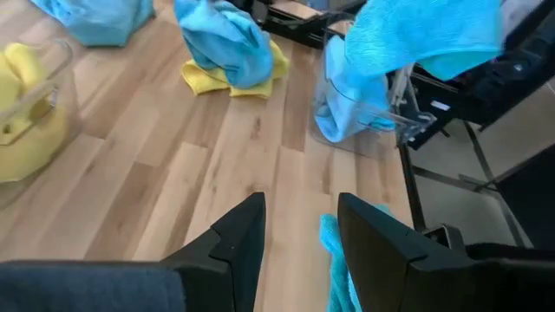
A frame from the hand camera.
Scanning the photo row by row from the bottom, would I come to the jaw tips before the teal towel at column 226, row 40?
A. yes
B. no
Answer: A.
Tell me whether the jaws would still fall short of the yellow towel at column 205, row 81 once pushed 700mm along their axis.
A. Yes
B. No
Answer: B.
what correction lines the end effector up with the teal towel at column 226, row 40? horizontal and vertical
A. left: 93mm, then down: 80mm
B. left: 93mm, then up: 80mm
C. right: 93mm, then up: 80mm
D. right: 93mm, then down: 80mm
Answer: B.
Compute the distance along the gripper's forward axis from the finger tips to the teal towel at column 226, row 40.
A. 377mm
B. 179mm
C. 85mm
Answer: A.
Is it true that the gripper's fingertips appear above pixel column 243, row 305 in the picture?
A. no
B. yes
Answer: B.
